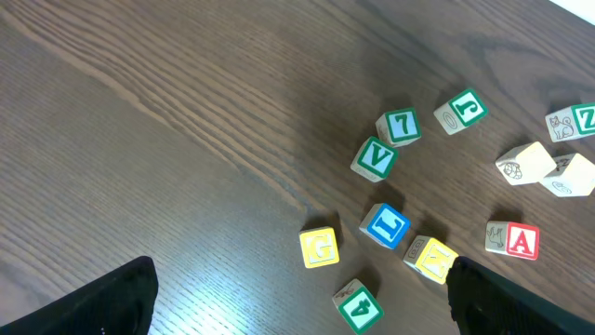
With respect to the gripper, is the yellow cube near (317, 238) located on the left or on the right? Right.
With respect to the gripper, is the pale wooden cube near (569, 181) located on the left or on the right? Right.
How far must the jaws travel forward to reach the level of the pale wooden cube near (569, 181)? 17.6 cm forward.
Tool tip moves 20 cm along its heading. Still short of the yellow cube near (317, 238) afterwards? True or false? False
